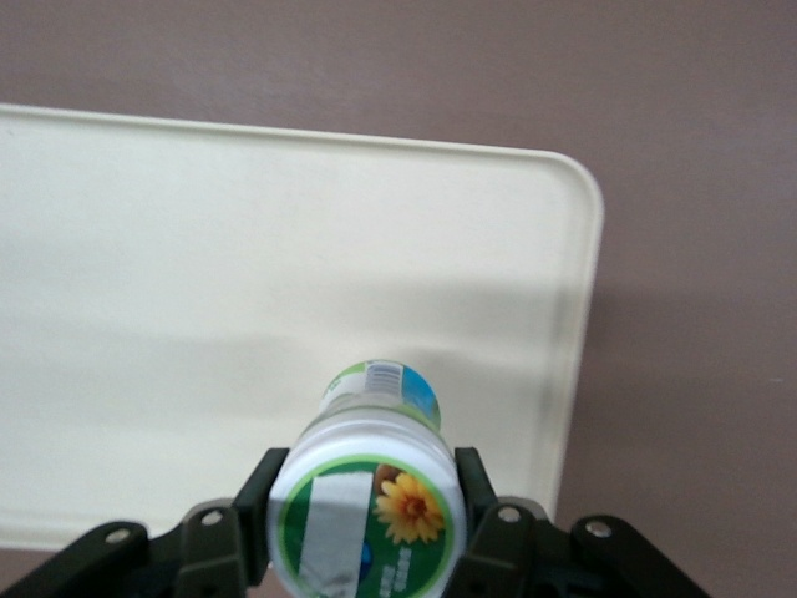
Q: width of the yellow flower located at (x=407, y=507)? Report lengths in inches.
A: 0.5 inches
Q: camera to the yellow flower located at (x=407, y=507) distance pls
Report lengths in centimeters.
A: 12.1 centimeters
